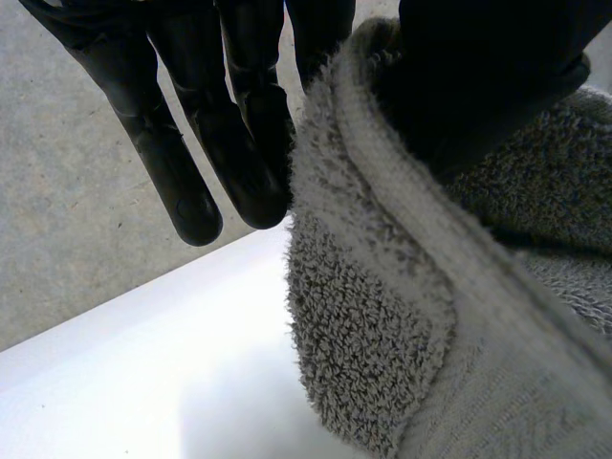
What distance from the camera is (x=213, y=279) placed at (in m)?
0.517

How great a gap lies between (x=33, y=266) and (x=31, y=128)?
192 millimetres

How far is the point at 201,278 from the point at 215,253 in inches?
3.30

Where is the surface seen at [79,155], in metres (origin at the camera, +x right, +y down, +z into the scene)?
(-0.325, -0.111, 0.533)

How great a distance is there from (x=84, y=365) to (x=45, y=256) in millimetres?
217

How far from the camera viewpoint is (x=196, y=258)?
624mm

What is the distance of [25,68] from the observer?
0.493 m

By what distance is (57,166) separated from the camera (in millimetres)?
524

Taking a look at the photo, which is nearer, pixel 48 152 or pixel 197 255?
pixel 48 152

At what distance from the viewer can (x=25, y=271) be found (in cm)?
52.7

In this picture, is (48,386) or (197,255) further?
(197,255)

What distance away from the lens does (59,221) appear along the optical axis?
535 millimetres

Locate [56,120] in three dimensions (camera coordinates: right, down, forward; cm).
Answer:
(-34.7, -15.5, 51.6)

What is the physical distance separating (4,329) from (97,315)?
0.132 metres

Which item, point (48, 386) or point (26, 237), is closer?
point (48, 386)

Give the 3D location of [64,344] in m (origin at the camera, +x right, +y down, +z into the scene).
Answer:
(-0.308, 0.143, 0.473)

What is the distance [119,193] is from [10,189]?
0.133 meters

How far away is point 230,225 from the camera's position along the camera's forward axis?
0.641 m

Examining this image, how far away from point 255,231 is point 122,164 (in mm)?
231

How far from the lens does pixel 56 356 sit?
451 mm

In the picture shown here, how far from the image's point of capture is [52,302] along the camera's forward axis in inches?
21.52
